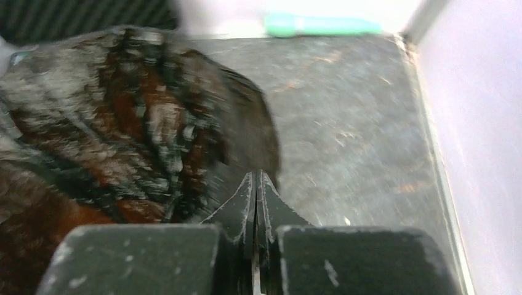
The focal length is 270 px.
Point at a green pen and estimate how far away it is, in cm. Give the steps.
Location: (285, 24)
Edges: (265, 25), (380, 25)
Span in the image = 380 - 265 = 115 px
Real span: about 23.7 cm
Depth = focal length * real span / span in the image = 270 * 23.7 / 115 = 55.6 cm
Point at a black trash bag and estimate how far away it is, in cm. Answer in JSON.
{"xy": [138, 131], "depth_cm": 28.5}
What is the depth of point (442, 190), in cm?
42.5
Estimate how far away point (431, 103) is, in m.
0.496
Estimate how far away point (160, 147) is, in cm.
29.3
